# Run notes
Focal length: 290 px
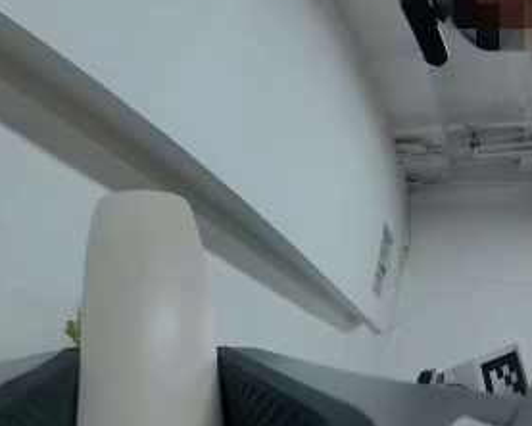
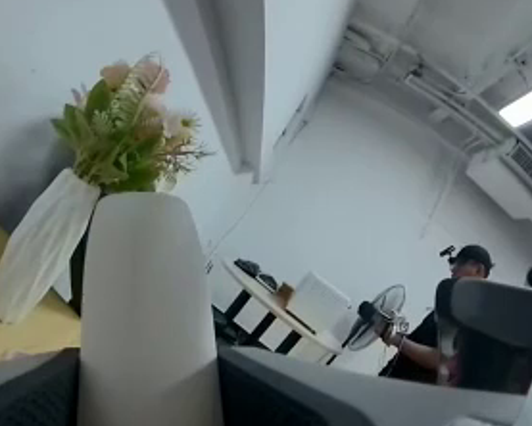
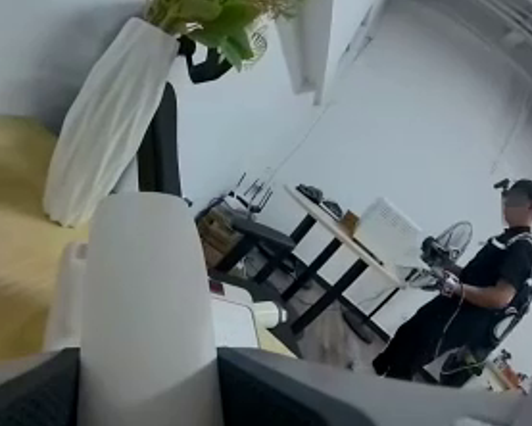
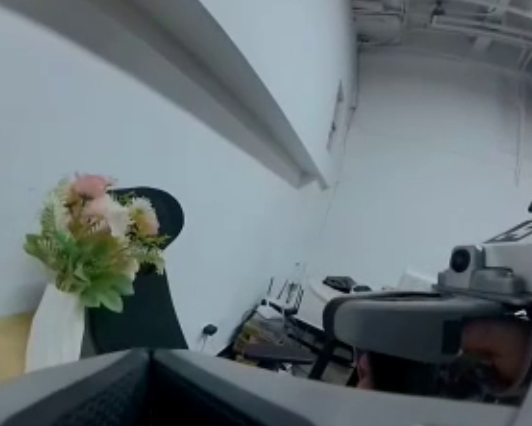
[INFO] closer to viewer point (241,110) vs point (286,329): point (241,110)
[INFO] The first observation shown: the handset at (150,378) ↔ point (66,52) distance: 65.4cm
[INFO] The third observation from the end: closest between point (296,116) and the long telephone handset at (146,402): the long telephone handset at (146,402)
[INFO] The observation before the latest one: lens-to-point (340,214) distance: 195.6cm
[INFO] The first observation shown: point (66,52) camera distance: 45.5cm
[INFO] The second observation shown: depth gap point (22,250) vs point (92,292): 14.7cm
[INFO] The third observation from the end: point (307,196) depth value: 325.9cm
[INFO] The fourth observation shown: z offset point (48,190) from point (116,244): 16.4cm
